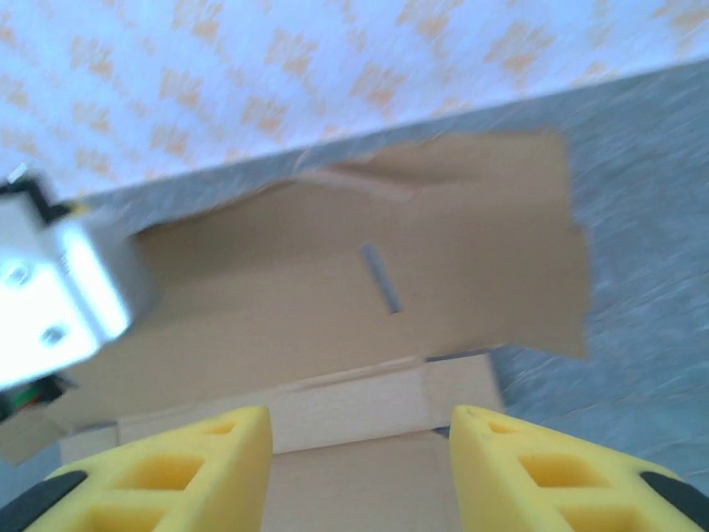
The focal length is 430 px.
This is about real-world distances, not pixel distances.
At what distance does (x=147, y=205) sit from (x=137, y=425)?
32.5cm

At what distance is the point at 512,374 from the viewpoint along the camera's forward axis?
30.1 cm

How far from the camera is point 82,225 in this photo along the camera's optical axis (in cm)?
13.2

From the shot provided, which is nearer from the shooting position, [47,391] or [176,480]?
[176,480]

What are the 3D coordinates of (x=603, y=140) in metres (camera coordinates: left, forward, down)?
(-0.211, 0.372, -0.106)

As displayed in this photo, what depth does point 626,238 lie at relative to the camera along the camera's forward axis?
321 millimetres

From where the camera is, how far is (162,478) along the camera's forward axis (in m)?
0.073

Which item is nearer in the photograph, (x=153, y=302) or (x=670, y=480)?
(x=670, y=480)

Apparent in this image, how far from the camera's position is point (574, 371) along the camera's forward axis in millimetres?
288

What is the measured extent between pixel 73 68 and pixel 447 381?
1.697 feet

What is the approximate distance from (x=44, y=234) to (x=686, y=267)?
360mm

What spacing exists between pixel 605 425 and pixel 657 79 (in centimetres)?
31.2

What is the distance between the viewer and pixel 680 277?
294 mm

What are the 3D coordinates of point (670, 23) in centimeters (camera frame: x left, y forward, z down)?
(-27.6, 38.1, -21.1)

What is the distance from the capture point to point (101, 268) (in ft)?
0.440

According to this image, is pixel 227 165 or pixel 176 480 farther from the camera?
pixel 227 165

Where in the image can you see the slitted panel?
[331,277]

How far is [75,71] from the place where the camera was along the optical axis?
483 millimetres
